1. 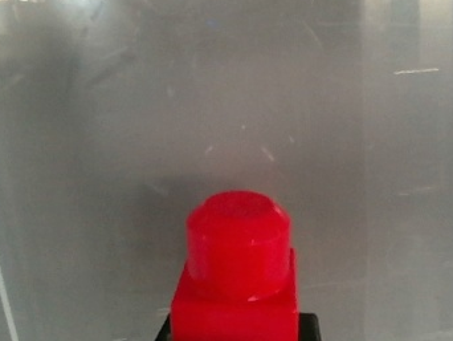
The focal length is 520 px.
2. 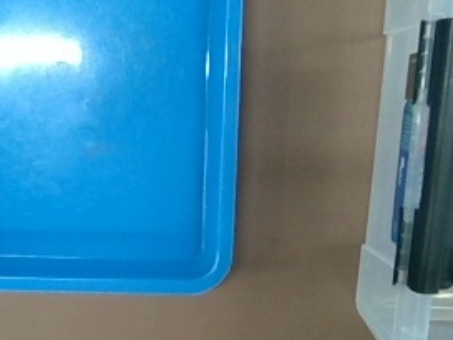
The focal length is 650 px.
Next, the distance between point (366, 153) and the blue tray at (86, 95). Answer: 25.9 cm
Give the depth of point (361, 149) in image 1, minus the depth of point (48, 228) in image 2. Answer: -41.8 cm
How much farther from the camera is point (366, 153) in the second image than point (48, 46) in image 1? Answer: 46.0 cm
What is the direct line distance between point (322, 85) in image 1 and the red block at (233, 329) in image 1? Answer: 7.4 cm
